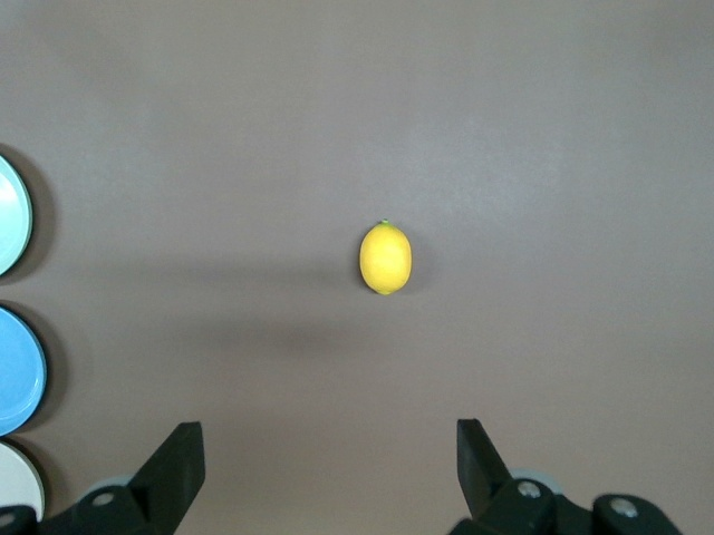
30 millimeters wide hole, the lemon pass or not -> no
